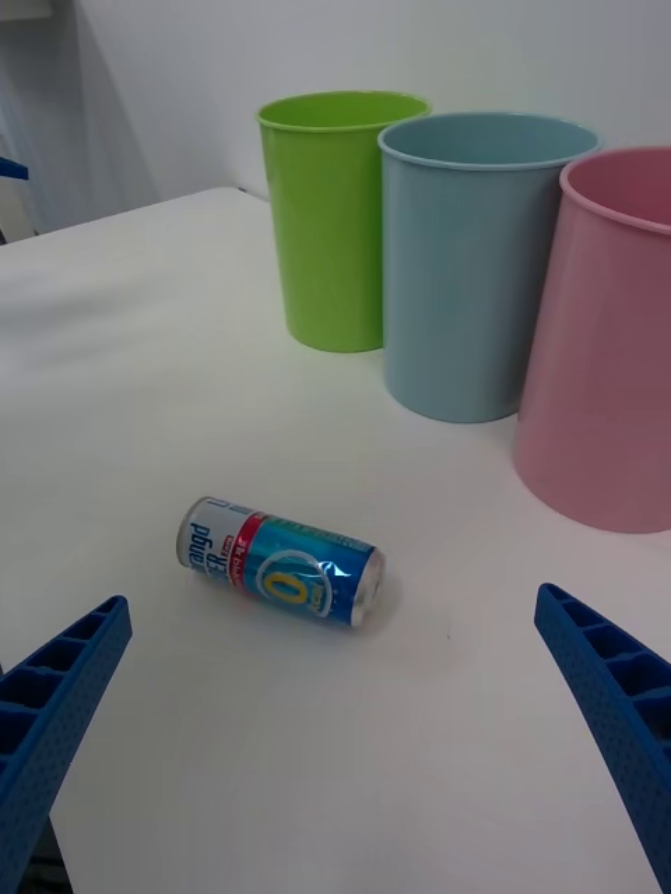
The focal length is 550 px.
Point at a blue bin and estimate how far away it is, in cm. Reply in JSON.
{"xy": [473, 259], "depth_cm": 39.7}
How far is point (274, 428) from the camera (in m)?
0.513
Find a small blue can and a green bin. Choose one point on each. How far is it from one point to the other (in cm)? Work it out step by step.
Small blue can: pixel (280, 560), depth ~ 34.6 cm
Green bin: pixel (336, 210), depth ~ 49.4 cm
Gap in the image plane ~ 28.9 cm
Depth gap = 49.4 - 34.6 = 14.8 cm
Straight-line distance = sqrt(gap in the image plane**2 + depth gap**2) = sqrt(28.9**2 + 14.8**2) = 32.5 cm
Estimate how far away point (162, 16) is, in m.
0.985
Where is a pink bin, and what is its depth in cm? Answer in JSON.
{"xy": [607, 335], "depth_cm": 32.0}
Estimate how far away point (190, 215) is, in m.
0.944
